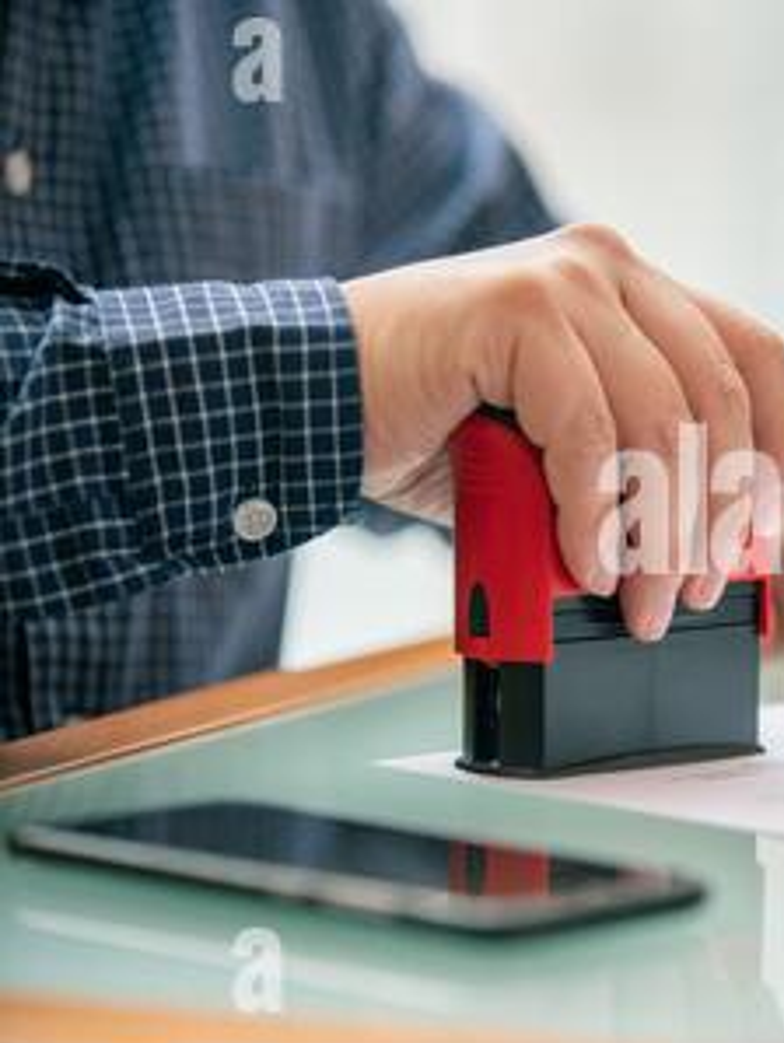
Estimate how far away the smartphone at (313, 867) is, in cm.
112.9
